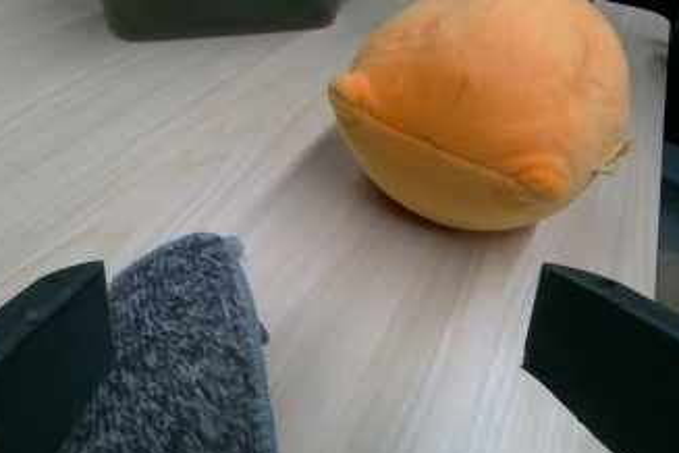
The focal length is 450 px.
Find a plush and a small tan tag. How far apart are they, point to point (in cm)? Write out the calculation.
Plush: at (478, 96), depth ≈ 17.8 cm
Small tan tag: at (609, 167), depth ≈ 19.2 cm
Difference in the image plane ≈ 6.8 cm
Depth difference = 19.2 − 17.8 = 1.4 cm
Total distance = √(difference in the image plane² + depth difference²) = √(6.8² + 1.4²) = 6.9 cm
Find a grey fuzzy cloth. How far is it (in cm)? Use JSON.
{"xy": [173, 437], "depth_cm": 11.4}
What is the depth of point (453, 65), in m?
0.181
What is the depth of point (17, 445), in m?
0.062
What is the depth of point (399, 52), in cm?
19.6
